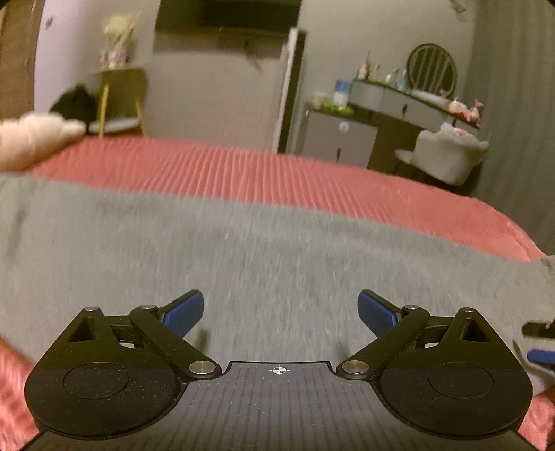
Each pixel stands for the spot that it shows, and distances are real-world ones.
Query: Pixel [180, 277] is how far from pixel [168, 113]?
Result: Looks like 1.851 m.
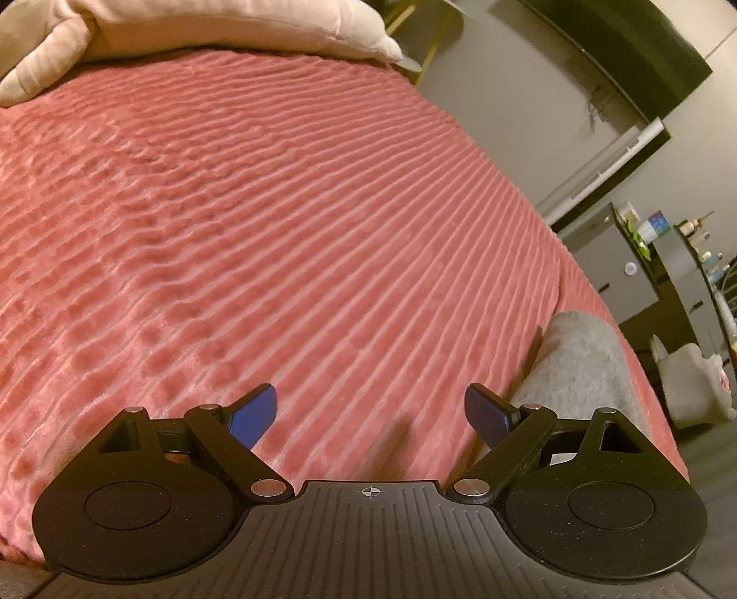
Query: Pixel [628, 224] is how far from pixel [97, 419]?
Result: Looks like 1.763 m.
